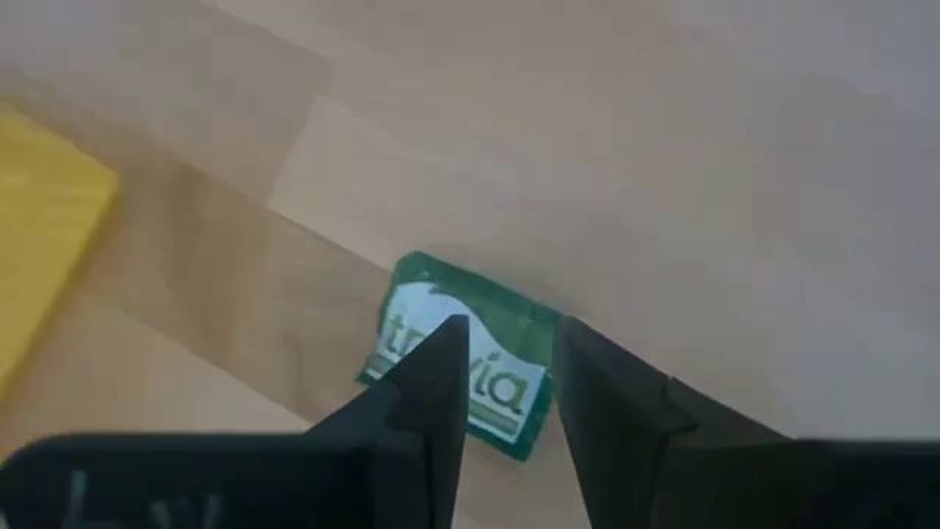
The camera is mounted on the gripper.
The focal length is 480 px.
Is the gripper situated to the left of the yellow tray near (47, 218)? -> No.
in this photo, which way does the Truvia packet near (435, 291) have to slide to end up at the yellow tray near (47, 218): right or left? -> left
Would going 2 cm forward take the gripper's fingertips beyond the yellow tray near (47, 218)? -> No.
